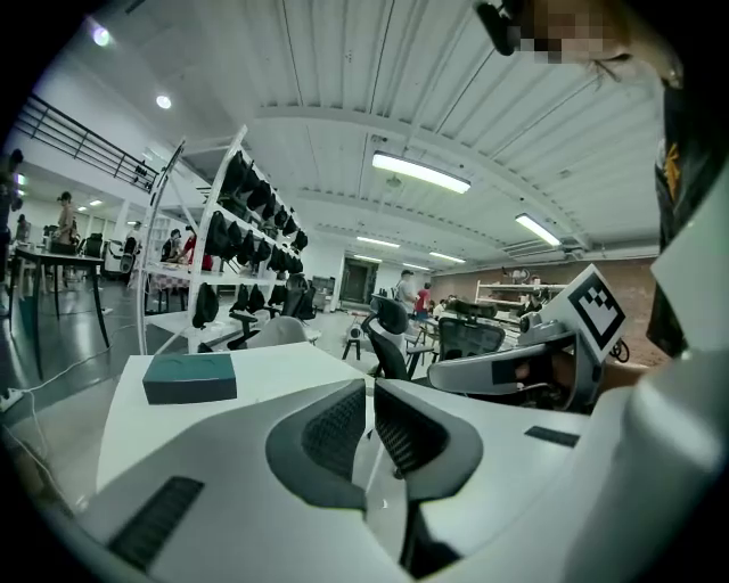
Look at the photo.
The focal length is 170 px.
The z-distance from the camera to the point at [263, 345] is 114 centimetres.
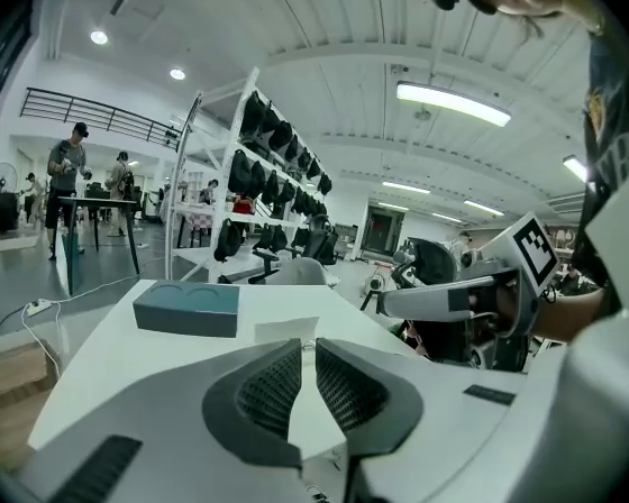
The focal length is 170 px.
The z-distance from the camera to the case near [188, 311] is 30 centimetres.
